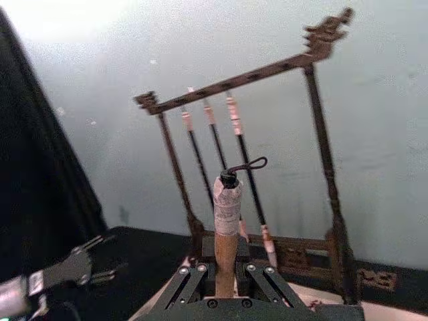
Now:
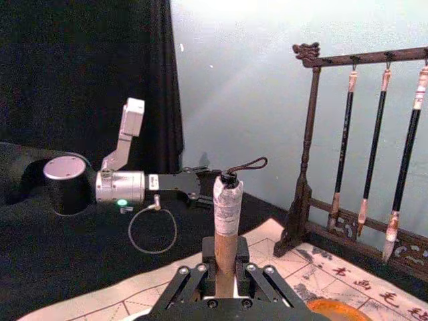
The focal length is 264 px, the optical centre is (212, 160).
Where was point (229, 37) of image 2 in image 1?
[96, 92]
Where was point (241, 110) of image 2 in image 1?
[133, 157]
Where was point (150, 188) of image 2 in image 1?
[32, 292]
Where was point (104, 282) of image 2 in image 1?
out of view
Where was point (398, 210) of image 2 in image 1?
[264, 223]
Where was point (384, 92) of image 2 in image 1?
[212, 125]
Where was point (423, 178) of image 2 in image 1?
[288, 177]
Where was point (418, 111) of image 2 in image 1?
[239, 136]
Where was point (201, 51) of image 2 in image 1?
[79, 110]
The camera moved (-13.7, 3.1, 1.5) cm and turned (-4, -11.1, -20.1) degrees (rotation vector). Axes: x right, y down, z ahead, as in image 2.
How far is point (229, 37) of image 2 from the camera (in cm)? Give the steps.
In image 1: (96, 92)
Lens distortion: small
Without the rotation = (96, 92) rotated by (4, 11.1, 20.1) degrees = (182, 50)
Parallax in x = 182 - 229 = -47 px
Pixels from centre = 182 - 212 = -30 px
Depth = (focal length × move right - pixels from centre × move ahead) / parallax = (264 × (-13.7) - (-30) × 1.5) / (-47) = (-3616.8 - (-45)) / (-47) = -3571.8 / (-47) = 76.0 cm
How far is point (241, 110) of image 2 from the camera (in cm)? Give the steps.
In image 1: (133, 157)
Lens distortion: small
Without the rotation = (133, 157) rotated by (4, 11.1, 20.1) degrees = (194, 122)
Parallax in x = 194 - 241 = -47 px
Pixels from centre = 194 - 212 = -18 px
Depth = (focal length × move right - pixels from centre × move ahead) / parallax = (264 × (-13.7) - (-18) × 1.5) / (-47) = (-3616.8 - (-27)) / (-47) = -3589.8 / (-47) = 76.4 cm
